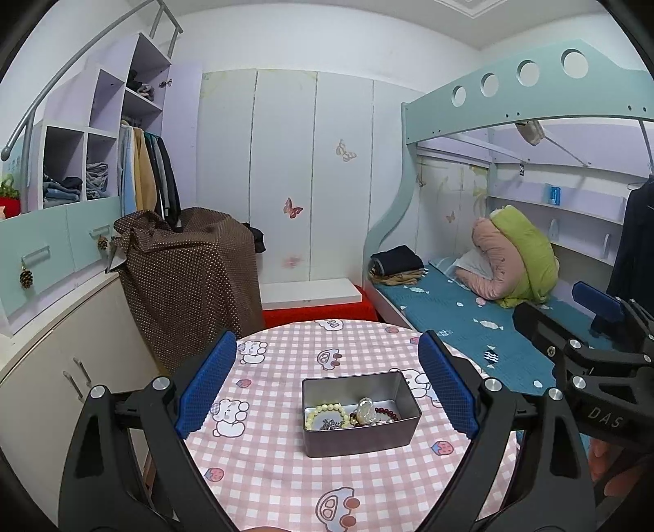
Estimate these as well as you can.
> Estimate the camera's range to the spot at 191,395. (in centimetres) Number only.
6.7
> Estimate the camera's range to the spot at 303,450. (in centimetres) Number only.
26.4
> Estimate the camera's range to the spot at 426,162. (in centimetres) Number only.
161.8
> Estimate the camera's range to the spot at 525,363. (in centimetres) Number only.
71.3
